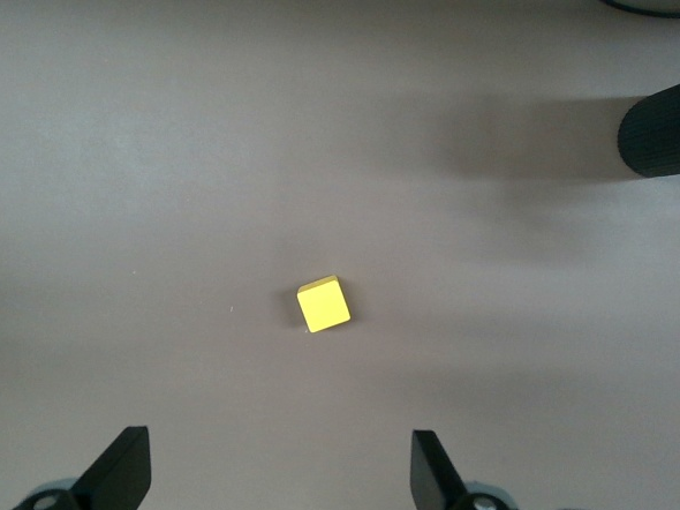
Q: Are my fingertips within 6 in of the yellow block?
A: No
